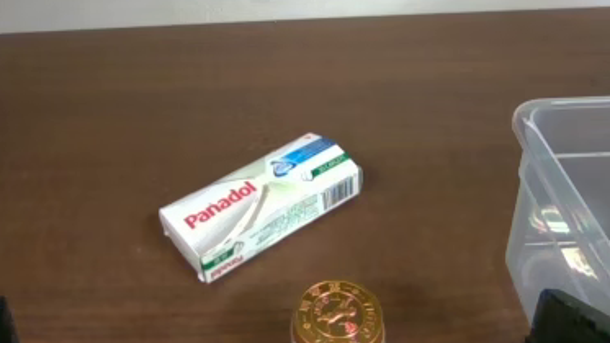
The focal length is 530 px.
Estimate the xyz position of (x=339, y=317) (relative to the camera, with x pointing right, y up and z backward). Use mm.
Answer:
(14, -62, -231)

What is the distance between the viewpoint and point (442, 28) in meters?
0.58

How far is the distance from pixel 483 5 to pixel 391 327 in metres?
0.45

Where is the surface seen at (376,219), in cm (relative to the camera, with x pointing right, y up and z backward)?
(4.6, -3.1, -35.0)

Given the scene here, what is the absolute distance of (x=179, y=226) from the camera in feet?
1.02

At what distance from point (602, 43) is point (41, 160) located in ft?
1.77

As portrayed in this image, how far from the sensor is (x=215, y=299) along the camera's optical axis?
30.3 cm

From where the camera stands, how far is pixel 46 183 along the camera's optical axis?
0.39m

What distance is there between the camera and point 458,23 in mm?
589

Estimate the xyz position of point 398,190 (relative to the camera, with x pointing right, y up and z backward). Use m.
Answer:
(0.064, -0.012, -0.373)

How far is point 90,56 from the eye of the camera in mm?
552

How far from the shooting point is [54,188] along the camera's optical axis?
382 mm

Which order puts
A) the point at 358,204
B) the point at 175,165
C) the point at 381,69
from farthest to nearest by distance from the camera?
the point at 381,69
the point at 175,165
the point at 358,204

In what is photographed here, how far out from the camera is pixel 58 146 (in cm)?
42.5

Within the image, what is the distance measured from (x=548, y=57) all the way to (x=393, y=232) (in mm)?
294

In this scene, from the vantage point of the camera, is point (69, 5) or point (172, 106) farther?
point (69, 5)

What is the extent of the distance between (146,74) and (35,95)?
0.11 metres

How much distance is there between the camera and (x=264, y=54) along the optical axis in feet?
1.78

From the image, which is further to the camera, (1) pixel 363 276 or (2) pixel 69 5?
(2) pixel 69 5

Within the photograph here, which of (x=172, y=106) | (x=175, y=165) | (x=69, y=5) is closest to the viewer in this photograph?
(x=175, y=165)

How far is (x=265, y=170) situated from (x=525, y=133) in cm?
15.6

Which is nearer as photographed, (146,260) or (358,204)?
(146,260)

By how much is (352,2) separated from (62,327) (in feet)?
1.51
